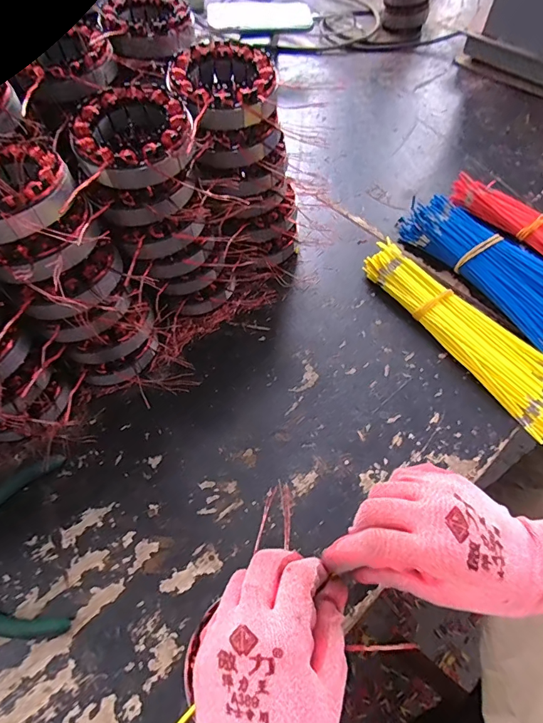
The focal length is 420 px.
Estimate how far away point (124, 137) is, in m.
0.30
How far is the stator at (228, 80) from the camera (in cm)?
34.5
